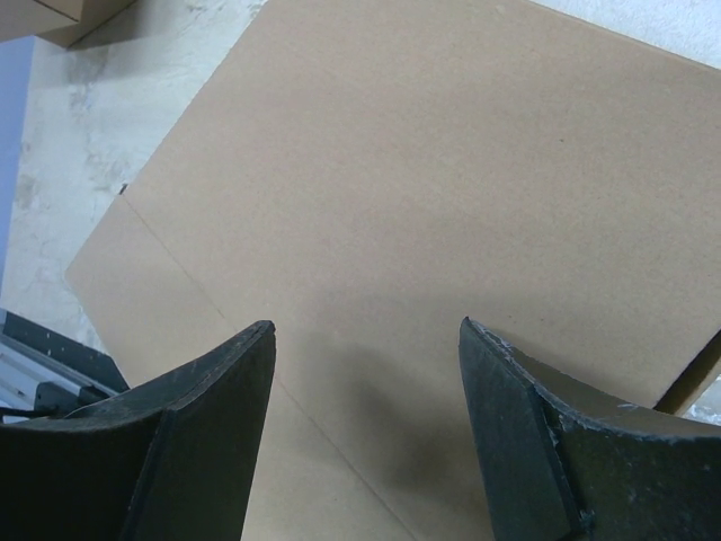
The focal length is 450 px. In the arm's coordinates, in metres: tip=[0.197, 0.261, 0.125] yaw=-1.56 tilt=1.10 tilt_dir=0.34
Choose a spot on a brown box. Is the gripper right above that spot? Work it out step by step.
Brown box: pixel (386, 171)
Spot straight below the gripper: (420, 330)
Gap right in the picture ≈ -0.015 m
Gap up in the picture ≈ 0.071 m
Picture right, in the arm's axes = (cos(yaw), sin(yaw)) = (cos(-1.56), sin(-1.56)) = (0.011, -1.000)
Picture up, in the arm's axes = (-sin(yaw), cos(yaw)) = (1.000, 0.011)
Move = gap right * picture right + gap up * picture up = -0.015 * (0.011, -1.000) + 0.071 * (1.000, 0.011) = (0.071, 0.016) m
Target = tip + move = (0.197, 0.261) + (0.071, 0.016) = (0.268, 0.277) m
Distance to move = sqrt(0.071^2 + 0.016^2) = 0.073 m
Lined up (within 0.02 m)? 0.073 >= 0.02, so no
